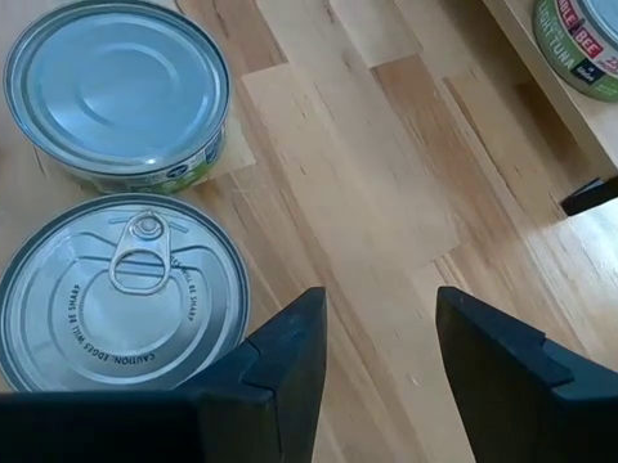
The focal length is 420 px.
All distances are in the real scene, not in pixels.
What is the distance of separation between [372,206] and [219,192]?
7.9cm

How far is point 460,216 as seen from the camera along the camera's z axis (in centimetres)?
23.3

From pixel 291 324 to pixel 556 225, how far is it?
226 mm

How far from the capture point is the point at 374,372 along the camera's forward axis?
0.656 feet

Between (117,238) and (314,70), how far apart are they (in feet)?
0.469

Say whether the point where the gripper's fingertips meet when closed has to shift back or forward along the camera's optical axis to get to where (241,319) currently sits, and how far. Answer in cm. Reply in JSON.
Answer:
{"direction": "forward", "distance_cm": 5.8}

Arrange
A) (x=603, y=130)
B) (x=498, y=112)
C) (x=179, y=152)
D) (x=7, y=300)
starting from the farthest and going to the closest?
(x=498, y=112) > (x=603, y=130) > (x=179, y=152) > (x=7, y=300)

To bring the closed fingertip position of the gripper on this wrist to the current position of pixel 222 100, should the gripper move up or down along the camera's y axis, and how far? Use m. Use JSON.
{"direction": "up", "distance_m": 0.075}

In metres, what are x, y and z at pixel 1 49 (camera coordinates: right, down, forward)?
(-0.144, -0.086, 0.209)

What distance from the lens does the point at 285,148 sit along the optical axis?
224 mm

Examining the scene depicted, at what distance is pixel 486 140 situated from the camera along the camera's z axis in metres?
0.251

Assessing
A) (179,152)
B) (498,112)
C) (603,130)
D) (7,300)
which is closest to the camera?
(7,300)

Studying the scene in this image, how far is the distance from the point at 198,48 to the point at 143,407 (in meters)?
0.186

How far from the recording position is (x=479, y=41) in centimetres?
27.3

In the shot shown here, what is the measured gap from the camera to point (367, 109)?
24.0cm

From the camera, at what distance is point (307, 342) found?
7.7 centimetres

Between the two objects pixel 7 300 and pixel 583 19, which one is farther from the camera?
pixel 583 19

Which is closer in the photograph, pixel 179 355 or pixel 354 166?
pixel 179 355

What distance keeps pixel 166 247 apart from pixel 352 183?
103 mm

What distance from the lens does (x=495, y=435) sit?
0.236ft

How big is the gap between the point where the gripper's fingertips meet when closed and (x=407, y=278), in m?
0.114

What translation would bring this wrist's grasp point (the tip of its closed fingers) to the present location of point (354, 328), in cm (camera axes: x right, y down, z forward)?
(0.2, 2.9, 9.6)

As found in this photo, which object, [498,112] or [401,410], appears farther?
[498,112]

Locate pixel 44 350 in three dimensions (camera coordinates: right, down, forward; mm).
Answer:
(-90, 41, 151)

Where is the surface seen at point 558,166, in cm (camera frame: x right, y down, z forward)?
(16.1, -4.2, 25.7)

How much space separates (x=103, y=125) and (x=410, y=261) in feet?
0.506

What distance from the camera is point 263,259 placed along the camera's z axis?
0.205 meters
